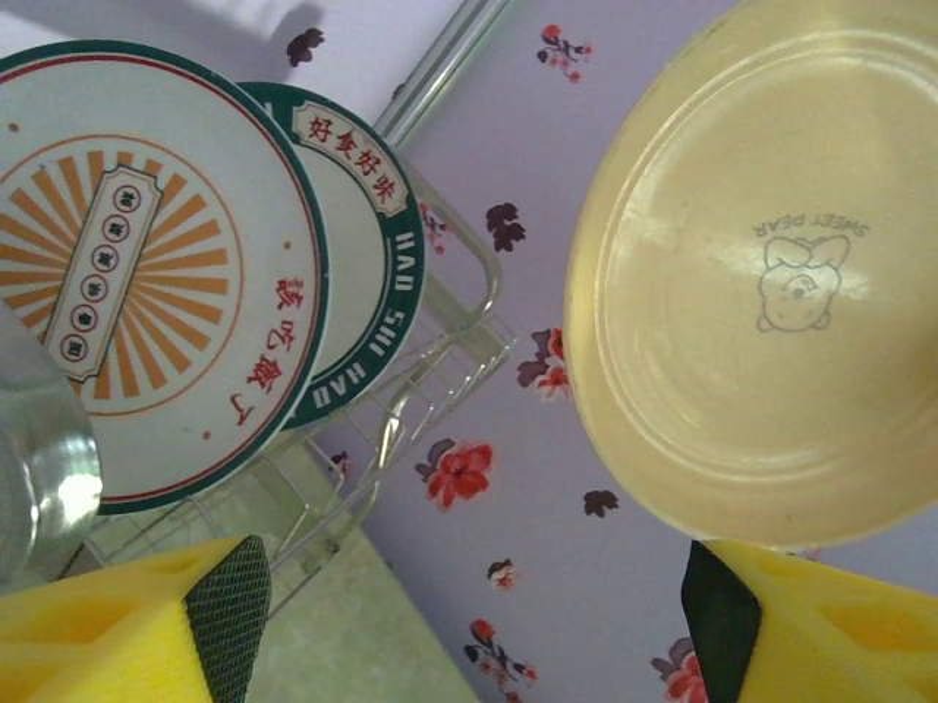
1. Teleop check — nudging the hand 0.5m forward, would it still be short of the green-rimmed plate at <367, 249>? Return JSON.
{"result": false}
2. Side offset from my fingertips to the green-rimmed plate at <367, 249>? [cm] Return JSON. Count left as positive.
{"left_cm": 5.7}
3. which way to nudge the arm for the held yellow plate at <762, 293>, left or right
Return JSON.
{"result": "right"}
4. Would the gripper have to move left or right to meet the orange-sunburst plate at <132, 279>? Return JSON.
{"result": "left"}
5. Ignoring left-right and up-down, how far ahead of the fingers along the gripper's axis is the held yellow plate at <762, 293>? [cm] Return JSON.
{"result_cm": 12.6}
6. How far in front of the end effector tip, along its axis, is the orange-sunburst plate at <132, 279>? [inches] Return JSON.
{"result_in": 5.6}
